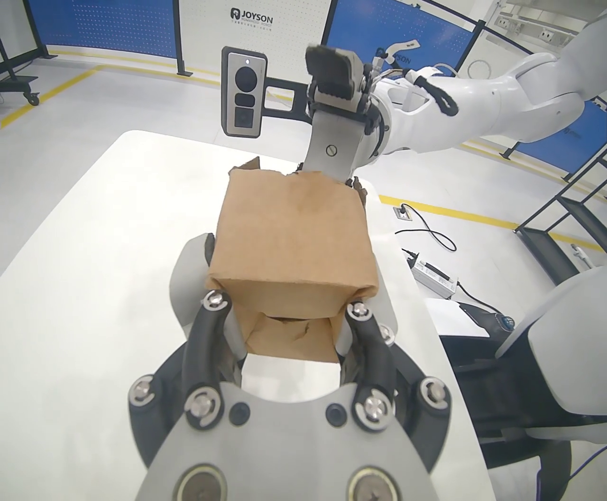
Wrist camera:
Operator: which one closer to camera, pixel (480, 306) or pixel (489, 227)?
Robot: Going with pixel (480, 306).
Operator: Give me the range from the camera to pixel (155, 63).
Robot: It's about 2.31 metres away.
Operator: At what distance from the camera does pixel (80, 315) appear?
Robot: About 0.24 metres from the camera.
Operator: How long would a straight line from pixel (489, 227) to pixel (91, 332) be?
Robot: Around 2.42 metres.
